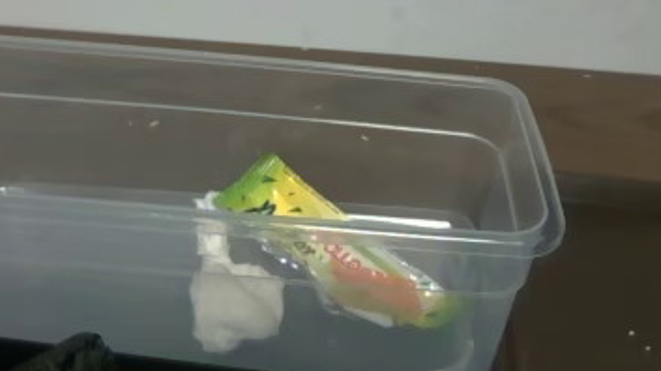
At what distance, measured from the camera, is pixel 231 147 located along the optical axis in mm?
357

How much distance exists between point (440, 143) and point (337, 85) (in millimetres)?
66

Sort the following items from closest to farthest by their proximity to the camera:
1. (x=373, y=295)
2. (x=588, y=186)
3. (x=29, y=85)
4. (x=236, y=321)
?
(x=373, y=295)
(x=236, y=321)
(x=29, y=85)
(x=588, y=186)

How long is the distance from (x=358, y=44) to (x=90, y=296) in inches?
15.69

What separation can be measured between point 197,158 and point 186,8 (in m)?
0.272

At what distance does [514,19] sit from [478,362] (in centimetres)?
39.4

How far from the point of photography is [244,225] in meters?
0.221

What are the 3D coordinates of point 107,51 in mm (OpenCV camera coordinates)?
(-118, -72, 333)

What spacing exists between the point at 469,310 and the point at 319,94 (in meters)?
0.143

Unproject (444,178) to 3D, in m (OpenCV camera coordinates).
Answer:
(0.067, -0.004, 0.352)

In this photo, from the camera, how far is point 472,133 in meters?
0.325

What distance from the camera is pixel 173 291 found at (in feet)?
0.826

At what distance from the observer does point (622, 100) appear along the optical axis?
53.8 cm

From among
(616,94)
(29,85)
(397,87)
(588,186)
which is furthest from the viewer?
(616,94)

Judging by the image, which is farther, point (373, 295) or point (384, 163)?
point (384, 163)

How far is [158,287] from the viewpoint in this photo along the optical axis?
0.252 m

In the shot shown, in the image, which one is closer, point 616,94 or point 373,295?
point 373,295

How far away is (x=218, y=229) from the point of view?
0.733 feet

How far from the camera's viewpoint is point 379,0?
56.3 cm

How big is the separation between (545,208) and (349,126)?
0.137m

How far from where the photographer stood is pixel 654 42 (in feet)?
1.856

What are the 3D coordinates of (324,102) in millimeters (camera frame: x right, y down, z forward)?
(-2, -45, 328)

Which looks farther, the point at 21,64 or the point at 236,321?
the point at 21,64
